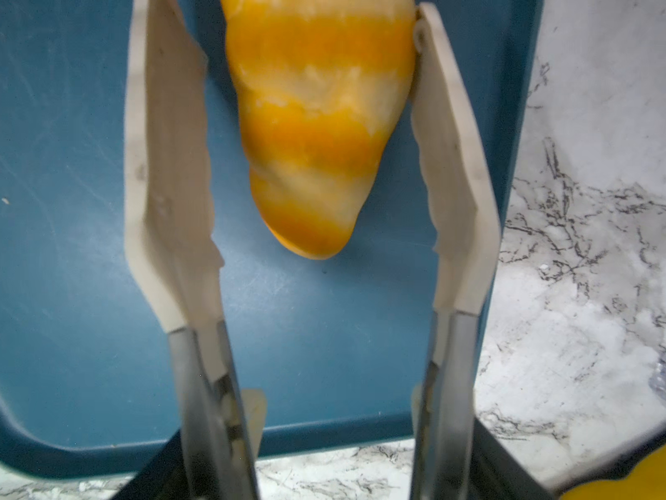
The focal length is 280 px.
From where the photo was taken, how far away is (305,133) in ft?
0.260

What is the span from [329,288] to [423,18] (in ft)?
0.347

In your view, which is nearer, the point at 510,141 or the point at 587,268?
the point at 510,141

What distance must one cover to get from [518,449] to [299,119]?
0.264m

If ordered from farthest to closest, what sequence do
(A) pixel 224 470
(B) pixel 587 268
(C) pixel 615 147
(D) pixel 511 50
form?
(B) pixel 587 268 > (C) pixel 615 147 > (D) pixel 511 50 > (A) pixel 224 470

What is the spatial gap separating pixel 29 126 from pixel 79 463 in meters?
0.174

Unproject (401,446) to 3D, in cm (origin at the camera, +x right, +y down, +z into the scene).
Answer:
(4.7, 12.8, 19.9)

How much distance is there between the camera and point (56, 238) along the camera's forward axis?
0.399ft

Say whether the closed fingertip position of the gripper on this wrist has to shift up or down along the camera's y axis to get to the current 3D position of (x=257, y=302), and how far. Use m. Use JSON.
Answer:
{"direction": "up", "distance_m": 0.023}

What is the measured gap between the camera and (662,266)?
0.526 ft

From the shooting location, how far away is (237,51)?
7.3 cm

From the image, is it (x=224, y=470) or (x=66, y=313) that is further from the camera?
(x=66, y=313)

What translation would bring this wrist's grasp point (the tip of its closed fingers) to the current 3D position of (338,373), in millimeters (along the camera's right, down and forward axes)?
(3, 19, 67)

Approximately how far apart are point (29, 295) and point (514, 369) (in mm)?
266

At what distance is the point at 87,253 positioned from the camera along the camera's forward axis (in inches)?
4.91

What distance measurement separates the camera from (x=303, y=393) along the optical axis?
16.7 cm

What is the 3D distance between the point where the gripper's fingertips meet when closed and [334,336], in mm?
57

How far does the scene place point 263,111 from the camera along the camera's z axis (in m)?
0.078

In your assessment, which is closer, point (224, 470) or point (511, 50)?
point (224, 470)

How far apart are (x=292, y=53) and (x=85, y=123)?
0.297 ft

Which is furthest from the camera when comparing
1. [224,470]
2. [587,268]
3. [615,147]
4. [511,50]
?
[587,268]

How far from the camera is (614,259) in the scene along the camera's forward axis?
15.6 centimetres

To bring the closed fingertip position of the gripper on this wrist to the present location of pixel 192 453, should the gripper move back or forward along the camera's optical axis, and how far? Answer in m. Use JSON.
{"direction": "back", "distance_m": 0.035}

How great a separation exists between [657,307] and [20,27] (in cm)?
33.3

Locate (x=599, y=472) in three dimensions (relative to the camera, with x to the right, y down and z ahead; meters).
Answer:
(0.216, 0.168, 0.231)

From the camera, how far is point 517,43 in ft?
0.342

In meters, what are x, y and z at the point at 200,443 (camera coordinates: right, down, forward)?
(-0.028, 0.038, 0.061)
